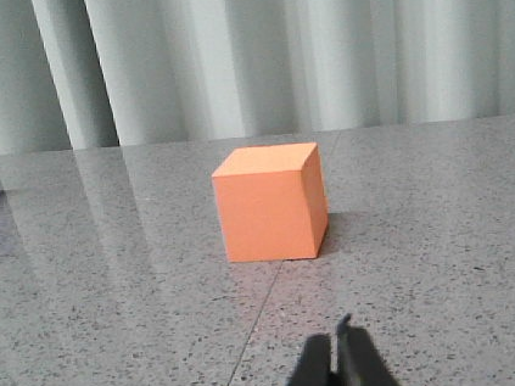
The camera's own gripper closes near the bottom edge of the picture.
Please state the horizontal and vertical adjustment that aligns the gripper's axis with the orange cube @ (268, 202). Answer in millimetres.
left: 43 mm / down: 59 mm
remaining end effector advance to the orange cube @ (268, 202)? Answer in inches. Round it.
10 in
